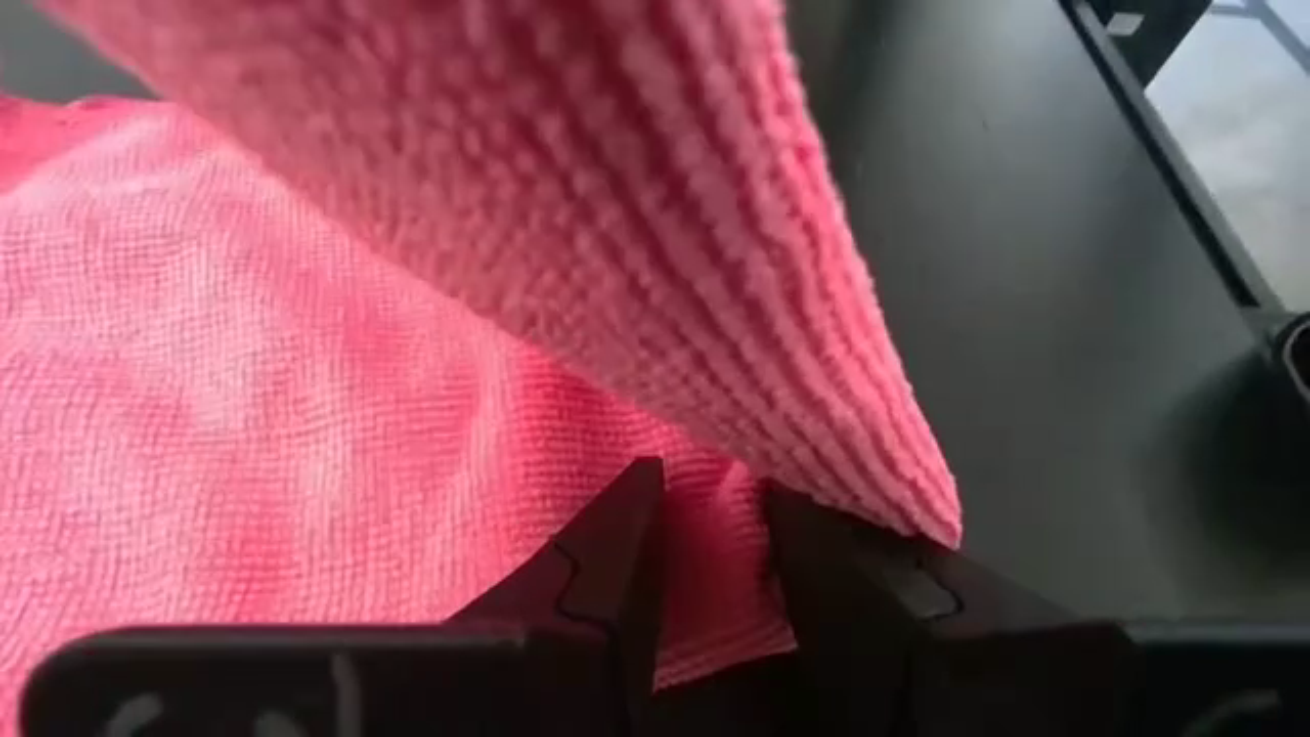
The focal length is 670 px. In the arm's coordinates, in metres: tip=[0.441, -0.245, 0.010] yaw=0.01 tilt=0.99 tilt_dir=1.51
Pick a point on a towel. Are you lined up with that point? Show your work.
Towel: pixel (613, 185)
Going straight down, the gripper lands at: (722, 491)
Gap right in the image ≈ -0.021 m
Gap up in the image ≈ -0.008 m (measured in the arm's xy plane; from this camera angle, the point appears above the landing spot)
Image right, in the arm's axes = (cos(yaw), sin(yaw)) = (cos(0.01), sin(0.01)) = (1.000, 0.010)
Image up, in the arm's axes = (-sin(yaw), cos(yaw)) = (-0.010, 1.000)
Move = gap right × image right + gap up × image up = -0.021 × (1.000, 0.010) + (-0.008) × (-0.010, 1.000) = (-0.021, -0.008) m
Goal = tip + move = (0.441, -0.245) + (-0.021, -0.008) = (0.420, -0.253) m
Length of the move = √((-0.021)² + (-0.008)²) = 0.022 m
Lined up (within 0.02 m)? 0.022 ≥ 0.02, so no
